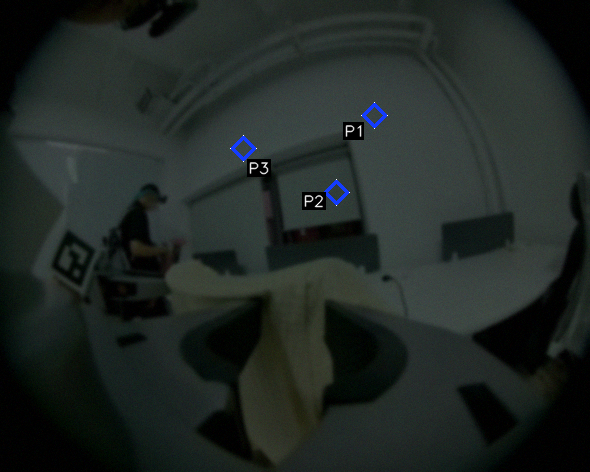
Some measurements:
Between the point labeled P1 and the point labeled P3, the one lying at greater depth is the point labeled P3.
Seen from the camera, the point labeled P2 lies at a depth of 109.5 cm.
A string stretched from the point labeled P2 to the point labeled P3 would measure 95.9 cm.
